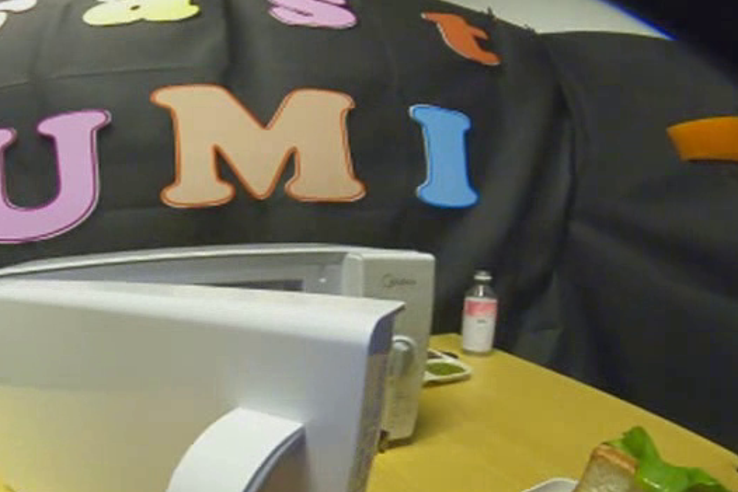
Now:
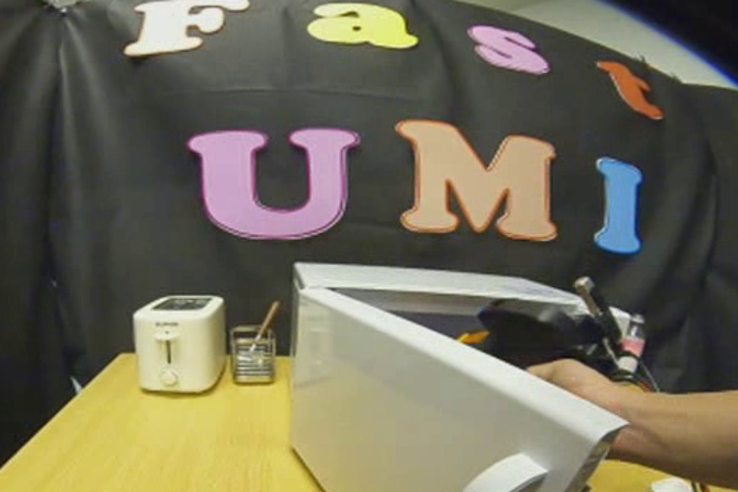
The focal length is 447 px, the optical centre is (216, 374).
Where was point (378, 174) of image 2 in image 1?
[136, 152]
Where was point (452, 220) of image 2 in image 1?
[226, 190]
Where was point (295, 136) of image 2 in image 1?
[43, 125]
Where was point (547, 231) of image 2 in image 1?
[353, 191]
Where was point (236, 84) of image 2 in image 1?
out of view
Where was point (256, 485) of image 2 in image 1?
out of view
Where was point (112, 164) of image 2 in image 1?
out of view
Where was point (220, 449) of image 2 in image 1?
out of view
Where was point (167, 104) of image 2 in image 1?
out of view
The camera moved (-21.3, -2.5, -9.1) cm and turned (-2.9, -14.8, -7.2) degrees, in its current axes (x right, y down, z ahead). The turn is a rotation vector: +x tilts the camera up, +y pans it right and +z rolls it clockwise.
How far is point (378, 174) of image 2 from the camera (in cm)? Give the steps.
Same point in image 1: (136, 152)
Lens distortion: too large to triangulate
Depth ~ 72.3 cm
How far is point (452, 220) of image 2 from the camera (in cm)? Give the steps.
Same point in image 1: (226, 190)
Lens distortion: too large to triangulate
Depth ~ 73.3 cm
